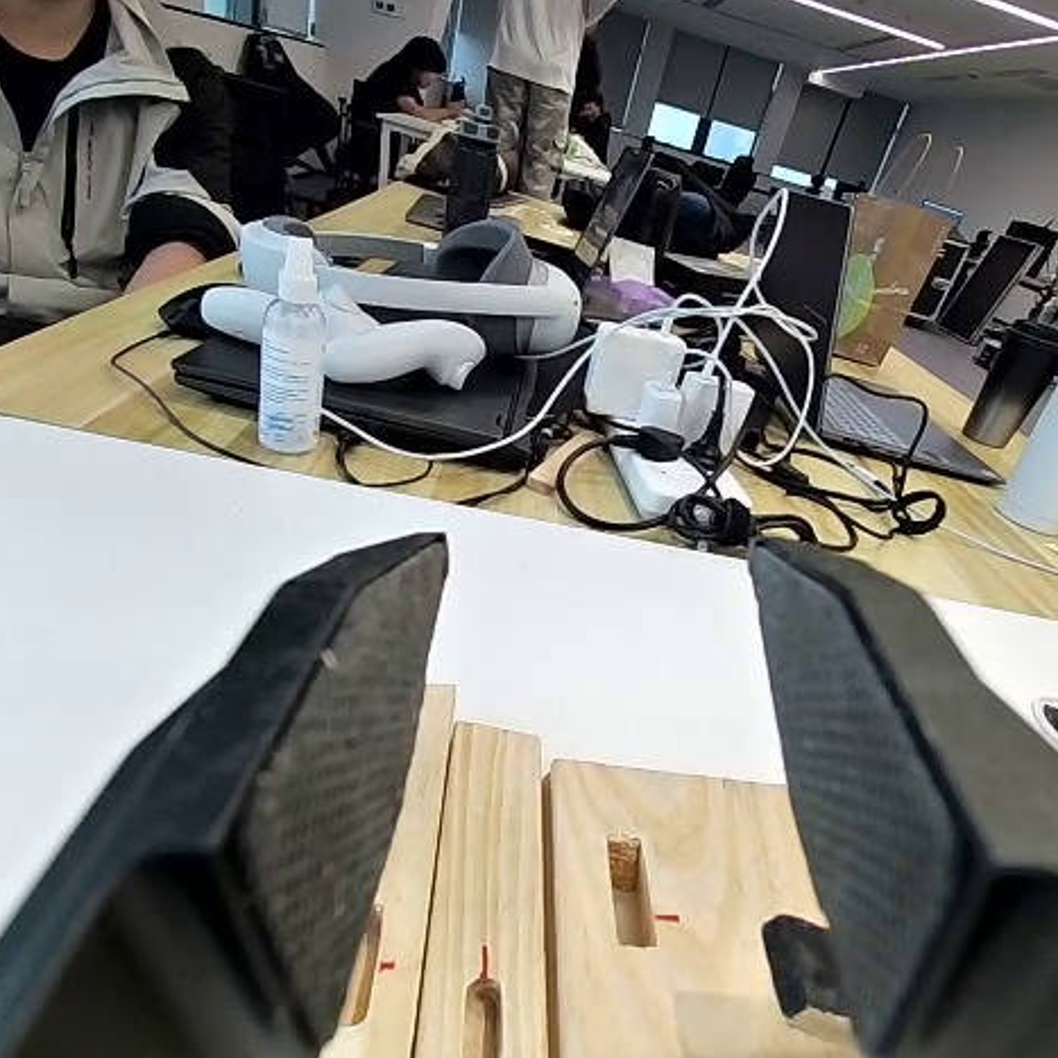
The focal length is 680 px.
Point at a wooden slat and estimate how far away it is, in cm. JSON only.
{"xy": [481, 1009], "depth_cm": 19.1}
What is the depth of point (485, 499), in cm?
47.5
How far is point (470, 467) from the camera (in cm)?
51.3
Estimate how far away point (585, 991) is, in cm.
19.7
